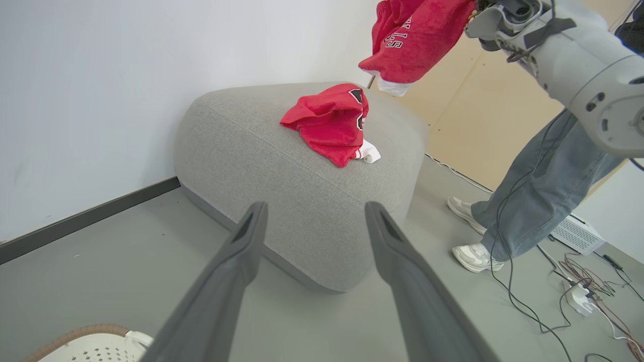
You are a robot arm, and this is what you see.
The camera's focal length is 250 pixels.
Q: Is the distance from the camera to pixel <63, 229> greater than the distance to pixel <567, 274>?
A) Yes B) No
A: B
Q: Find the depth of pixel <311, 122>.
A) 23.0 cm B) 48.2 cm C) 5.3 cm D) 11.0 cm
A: B
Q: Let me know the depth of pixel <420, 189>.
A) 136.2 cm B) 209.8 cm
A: A
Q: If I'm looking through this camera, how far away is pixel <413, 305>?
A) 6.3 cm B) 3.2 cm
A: A
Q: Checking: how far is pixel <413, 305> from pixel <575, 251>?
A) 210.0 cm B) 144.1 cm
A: A
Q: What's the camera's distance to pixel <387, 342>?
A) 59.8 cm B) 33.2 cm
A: A
